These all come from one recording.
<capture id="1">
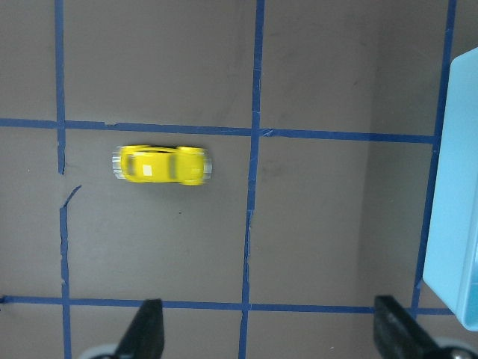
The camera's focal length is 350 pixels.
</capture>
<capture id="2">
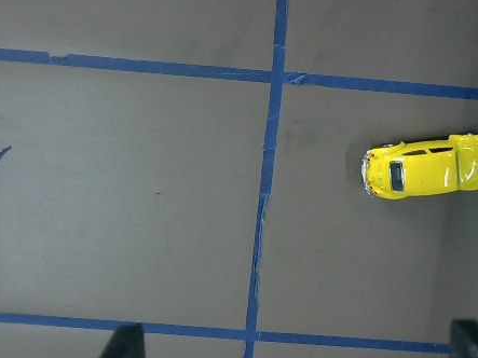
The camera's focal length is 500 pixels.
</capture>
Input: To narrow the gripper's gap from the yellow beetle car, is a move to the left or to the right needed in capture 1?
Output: left
